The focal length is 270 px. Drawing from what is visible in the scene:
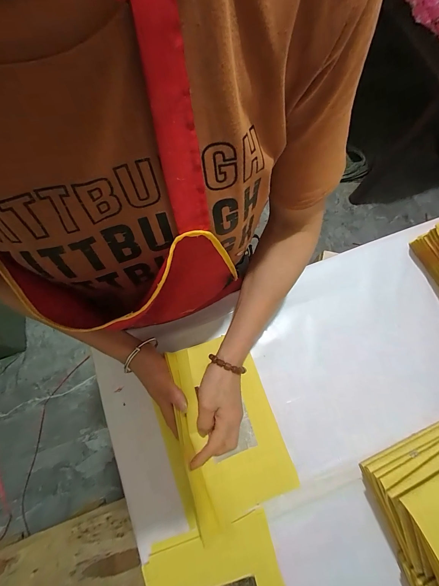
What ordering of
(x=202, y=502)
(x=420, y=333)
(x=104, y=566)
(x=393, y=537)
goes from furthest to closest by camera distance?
(x=104, y=566)
(x=420, y=333)
(x=393, y=537)
(x=202, y=502)

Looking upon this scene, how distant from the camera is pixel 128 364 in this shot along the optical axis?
0.353 metres

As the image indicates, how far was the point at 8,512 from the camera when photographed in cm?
113.2

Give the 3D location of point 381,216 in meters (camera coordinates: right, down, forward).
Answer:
(0.946, -0.444, 1.558)

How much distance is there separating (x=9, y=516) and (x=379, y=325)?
63.11 inches

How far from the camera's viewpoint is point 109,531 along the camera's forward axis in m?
1.026

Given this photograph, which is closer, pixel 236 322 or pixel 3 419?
pixel 236 322

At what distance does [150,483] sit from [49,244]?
1.209 feet

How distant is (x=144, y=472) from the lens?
38.8cm

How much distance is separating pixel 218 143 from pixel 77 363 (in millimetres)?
1405

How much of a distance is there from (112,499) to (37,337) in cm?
81.2

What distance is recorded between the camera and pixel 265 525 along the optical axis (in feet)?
1.214

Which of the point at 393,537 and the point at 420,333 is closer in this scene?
the point at 393,537

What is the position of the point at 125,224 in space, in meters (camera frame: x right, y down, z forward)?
(-0.067, -0.049, 0.190)

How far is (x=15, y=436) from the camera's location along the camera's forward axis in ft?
3.934

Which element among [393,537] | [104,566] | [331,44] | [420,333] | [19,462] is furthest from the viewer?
[19,462]

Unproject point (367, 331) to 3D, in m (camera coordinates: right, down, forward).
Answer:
(0.271, 0.072, 0.491)

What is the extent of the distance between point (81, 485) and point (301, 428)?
1191mm

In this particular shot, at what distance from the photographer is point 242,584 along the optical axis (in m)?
0.348

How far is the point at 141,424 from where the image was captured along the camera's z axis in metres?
0.403

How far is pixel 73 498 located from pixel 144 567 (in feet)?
3.540

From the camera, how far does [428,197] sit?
1766mm
